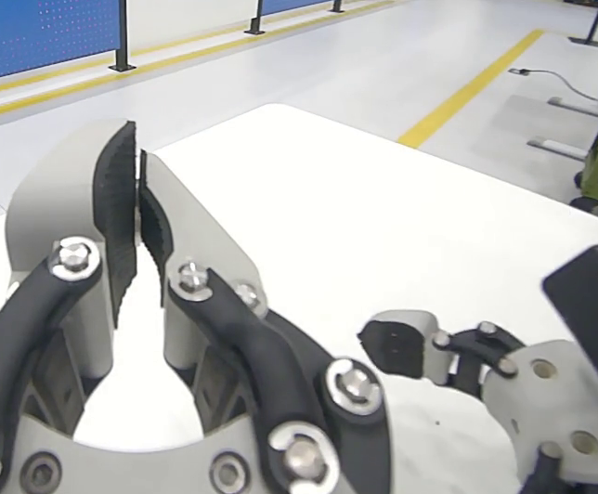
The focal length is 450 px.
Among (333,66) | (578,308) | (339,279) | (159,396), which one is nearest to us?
(578,308)

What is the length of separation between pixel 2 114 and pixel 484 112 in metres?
2.571

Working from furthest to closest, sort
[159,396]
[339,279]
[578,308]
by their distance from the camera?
[339,279] > [159,396] > [578,308]

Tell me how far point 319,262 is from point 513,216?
0.915ft

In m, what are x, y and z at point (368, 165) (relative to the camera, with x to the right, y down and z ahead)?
(0.098, -0.117, 0.686)

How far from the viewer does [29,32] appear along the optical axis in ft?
6.132

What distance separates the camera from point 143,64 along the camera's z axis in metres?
2.516

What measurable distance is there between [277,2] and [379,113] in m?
1.781

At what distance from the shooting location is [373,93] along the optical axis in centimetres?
272.0

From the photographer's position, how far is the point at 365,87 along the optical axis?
2769mm

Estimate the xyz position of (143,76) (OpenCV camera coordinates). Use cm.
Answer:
(-85.5, -97.2, 236.0)

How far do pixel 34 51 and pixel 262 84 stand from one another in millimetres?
1310

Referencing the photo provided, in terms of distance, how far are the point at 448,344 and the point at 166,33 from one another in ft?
9.745

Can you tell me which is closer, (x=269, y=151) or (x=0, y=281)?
(x=0, y=281)

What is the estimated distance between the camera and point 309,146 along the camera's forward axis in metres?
0.707

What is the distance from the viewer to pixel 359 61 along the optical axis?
10.267 feet

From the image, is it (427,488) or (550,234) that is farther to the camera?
(550,234)

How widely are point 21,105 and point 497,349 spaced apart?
222.5cm

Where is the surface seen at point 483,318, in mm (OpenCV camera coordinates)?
(163, 62, 490)

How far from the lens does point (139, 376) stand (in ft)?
1.155

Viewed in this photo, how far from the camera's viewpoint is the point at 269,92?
8.158 feet

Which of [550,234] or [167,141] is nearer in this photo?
[550,234]

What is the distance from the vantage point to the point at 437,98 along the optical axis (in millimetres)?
2784
